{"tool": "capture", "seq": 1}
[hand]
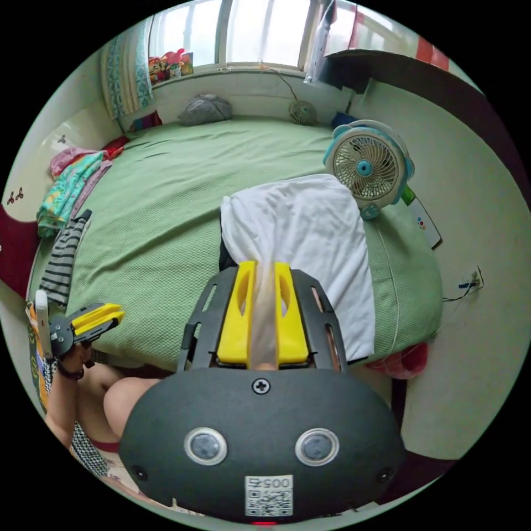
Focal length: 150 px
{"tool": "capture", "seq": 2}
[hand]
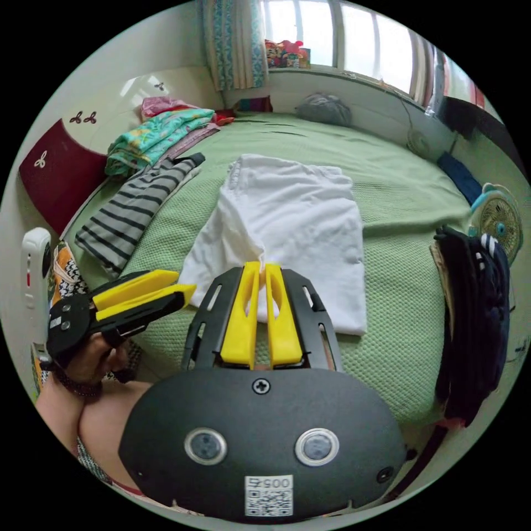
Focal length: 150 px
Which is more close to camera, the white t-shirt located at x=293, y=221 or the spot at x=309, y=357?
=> the spot at x=309, y=357
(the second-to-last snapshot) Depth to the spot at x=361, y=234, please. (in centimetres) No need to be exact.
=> 28 centimetres
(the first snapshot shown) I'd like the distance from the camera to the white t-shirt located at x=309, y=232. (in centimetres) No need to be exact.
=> 27 centimetres
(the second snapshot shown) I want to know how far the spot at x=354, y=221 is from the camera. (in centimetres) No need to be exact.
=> 24 centimetres
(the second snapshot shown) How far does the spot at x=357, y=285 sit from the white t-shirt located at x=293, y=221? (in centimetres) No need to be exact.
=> 14 centimetres
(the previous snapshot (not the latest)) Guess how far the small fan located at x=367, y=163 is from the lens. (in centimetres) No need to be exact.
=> 35 centimetres
